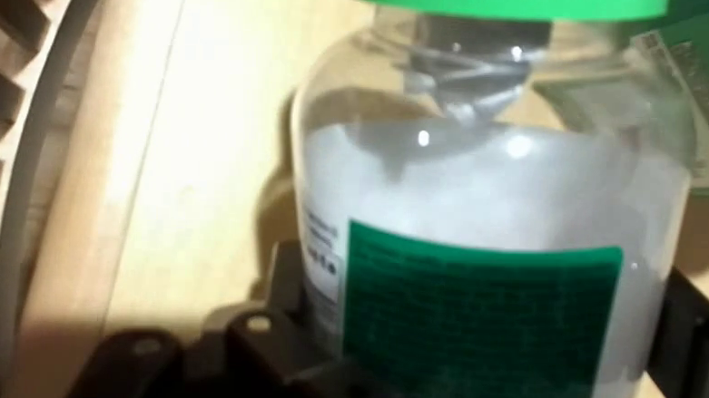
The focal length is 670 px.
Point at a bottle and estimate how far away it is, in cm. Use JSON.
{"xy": [494, 131], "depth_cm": 11.0}
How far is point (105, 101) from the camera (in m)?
0.228
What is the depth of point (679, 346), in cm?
13.2
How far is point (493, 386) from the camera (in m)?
0.117
